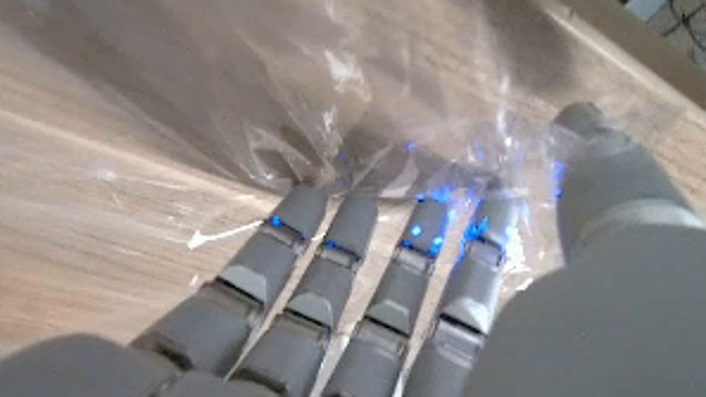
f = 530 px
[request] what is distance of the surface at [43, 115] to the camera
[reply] Approx. 0.12 metres.
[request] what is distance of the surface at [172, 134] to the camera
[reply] Approx. 0.13 metres.
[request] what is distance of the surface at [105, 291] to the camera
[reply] Approx. 0.17 metres.
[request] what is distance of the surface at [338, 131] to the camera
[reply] Approx. 0.13 metres.
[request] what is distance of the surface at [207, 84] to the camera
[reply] Approx. 0.12 metres.
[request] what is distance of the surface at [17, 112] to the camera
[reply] Approx. 0.12 metres.
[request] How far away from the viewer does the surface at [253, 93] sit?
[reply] Approx. 0.12 metres.
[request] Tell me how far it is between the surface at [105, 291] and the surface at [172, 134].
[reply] Approx. 0.07 metres.
